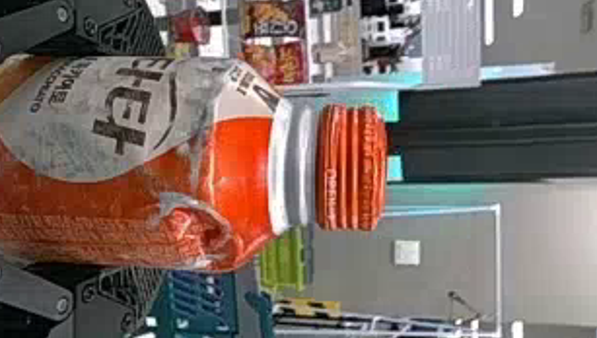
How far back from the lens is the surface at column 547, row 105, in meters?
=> 1.254
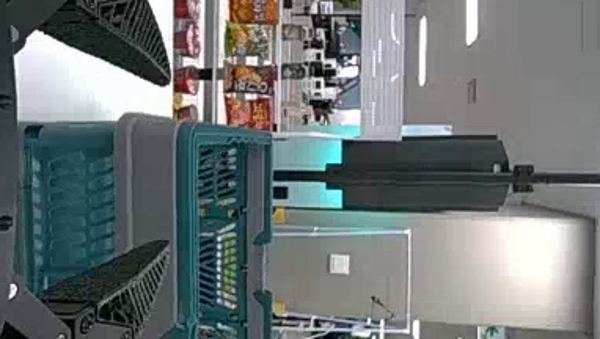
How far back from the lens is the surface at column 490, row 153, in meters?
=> 1.448
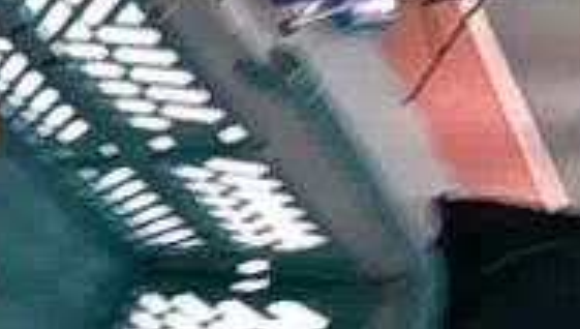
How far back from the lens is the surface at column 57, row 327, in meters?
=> 0.473
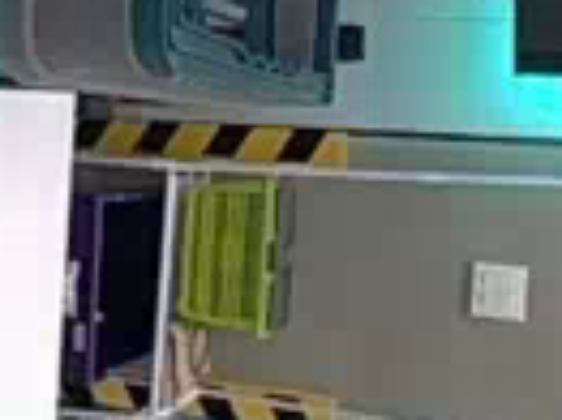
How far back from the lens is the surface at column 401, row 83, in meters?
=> 2.234
